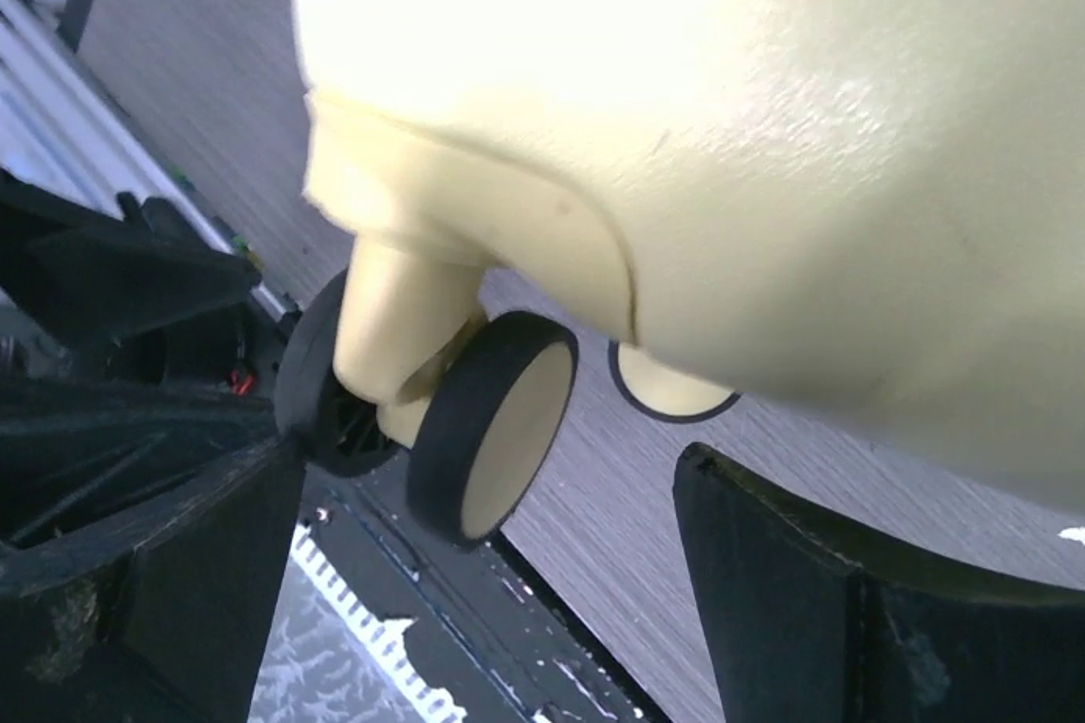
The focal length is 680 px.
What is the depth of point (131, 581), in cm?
8.0
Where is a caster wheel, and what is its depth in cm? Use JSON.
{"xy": [500, 398], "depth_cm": 12.6}
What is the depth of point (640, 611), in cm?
33.3
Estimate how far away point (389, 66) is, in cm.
9.0
